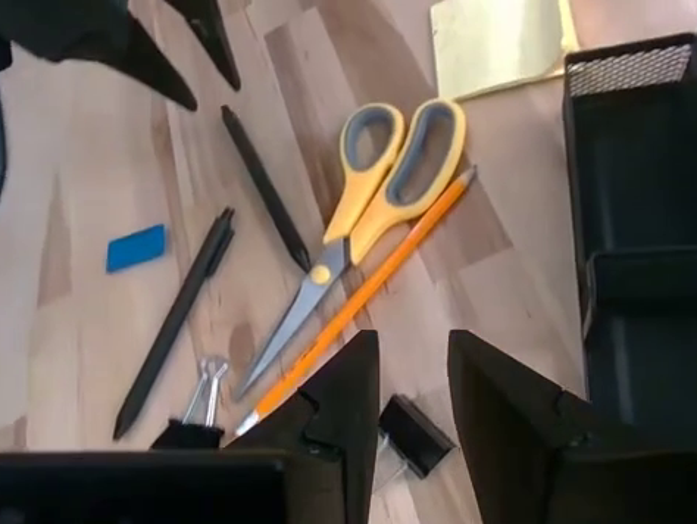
Would the blue block at (138,248) appear on the left or right if this photo were shown mirrored?
Options: left | right
Answer: right
Suppose a hand presses on the camera-view right side of the blue block at (138,248) and shoves it sideways; will the blue block at (138,248) go away from the gripper or toward the gripper?
Options: toward the gripper | away from the gripper
Answer: away from the gripper
